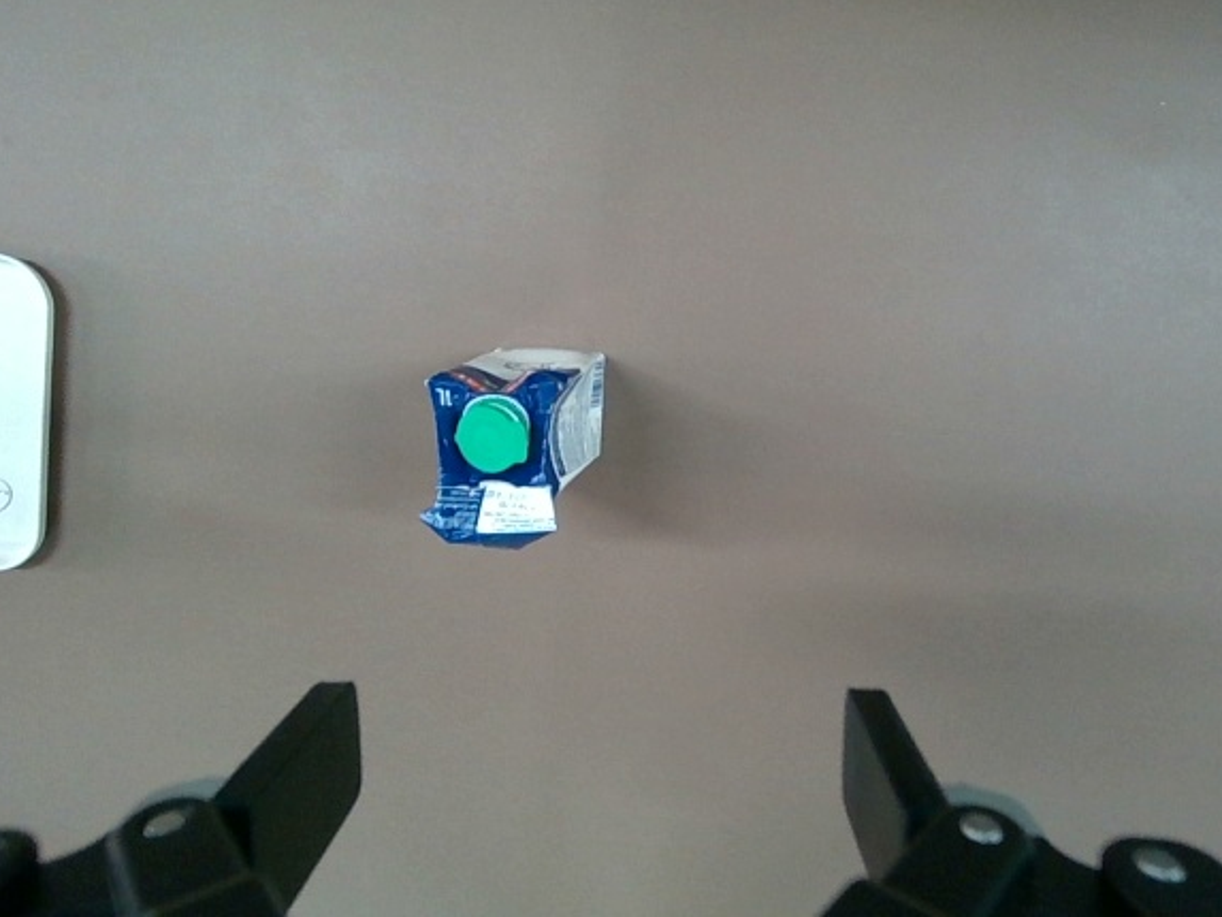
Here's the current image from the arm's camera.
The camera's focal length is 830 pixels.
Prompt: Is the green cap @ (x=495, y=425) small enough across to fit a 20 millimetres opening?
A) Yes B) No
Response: B

